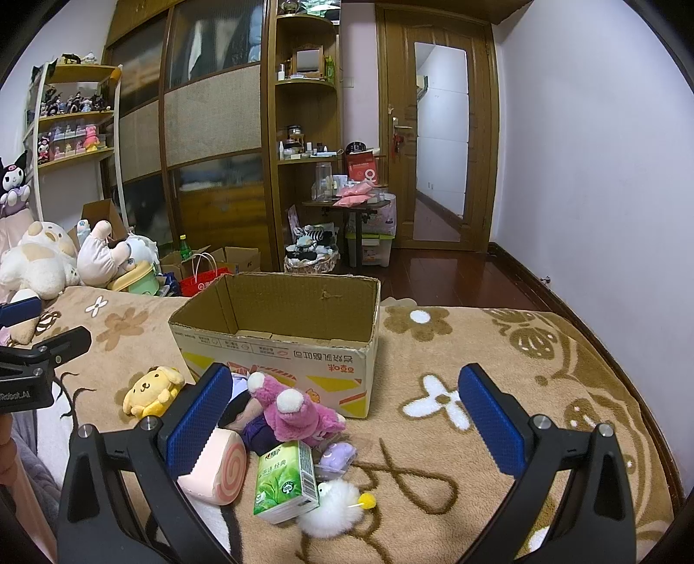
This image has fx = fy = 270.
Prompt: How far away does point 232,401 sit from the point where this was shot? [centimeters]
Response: 24.6 centimeters.

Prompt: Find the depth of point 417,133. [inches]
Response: It's roughly 65.1 inches from the lens.

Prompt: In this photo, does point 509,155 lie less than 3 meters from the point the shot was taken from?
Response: Yep.

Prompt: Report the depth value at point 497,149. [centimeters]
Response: Close to 160.0 centimeters.

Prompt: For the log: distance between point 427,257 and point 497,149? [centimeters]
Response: Somewhere around 104.1 centimeters.

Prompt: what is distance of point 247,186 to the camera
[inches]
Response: Around 53.2 inches.

